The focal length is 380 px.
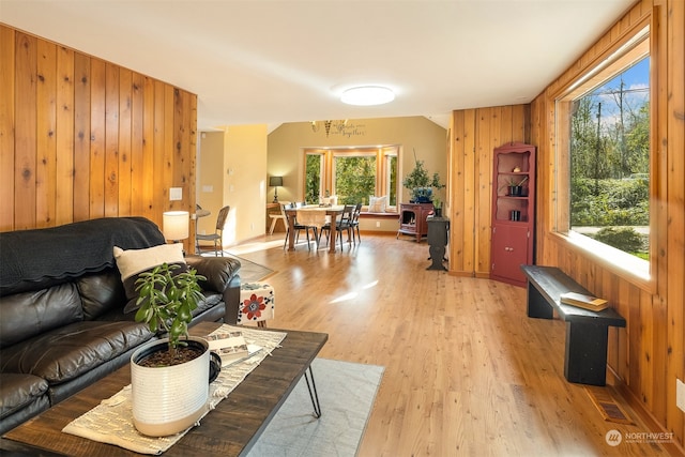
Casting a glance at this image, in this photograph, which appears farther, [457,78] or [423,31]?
[457,78]

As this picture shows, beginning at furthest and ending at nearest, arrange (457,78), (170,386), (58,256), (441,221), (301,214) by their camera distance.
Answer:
(301,214), (441,221), (457,78), (58,256), (170,386)

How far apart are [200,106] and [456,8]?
3801mm

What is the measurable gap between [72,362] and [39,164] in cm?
177

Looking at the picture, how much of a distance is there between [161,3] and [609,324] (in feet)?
10.7

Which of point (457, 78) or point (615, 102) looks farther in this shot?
point (457, 78)

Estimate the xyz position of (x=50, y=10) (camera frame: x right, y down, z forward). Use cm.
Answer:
(-180, -135, 234)

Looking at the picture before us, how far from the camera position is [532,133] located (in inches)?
184

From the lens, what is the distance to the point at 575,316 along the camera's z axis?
2312 millimetres

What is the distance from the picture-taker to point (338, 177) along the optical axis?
1060 centimetres

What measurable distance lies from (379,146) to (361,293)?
631 cm

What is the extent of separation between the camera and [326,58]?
313 cm

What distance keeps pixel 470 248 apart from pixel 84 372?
4565mm

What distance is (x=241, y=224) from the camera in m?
8.11

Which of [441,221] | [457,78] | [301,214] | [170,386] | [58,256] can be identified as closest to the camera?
[170,386]

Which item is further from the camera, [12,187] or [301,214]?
[301,214]

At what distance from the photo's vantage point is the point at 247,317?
296cm

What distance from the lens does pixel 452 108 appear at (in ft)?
16.5

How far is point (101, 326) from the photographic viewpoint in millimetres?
2148

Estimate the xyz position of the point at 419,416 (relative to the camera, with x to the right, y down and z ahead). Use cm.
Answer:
(41, 101, 203)

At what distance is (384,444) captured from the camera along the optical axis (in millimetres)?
1805

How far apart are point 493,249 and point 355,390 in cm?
343

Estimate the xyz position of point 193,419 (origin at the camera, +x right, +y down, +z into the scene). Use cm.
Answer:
(-46, 59, 117)
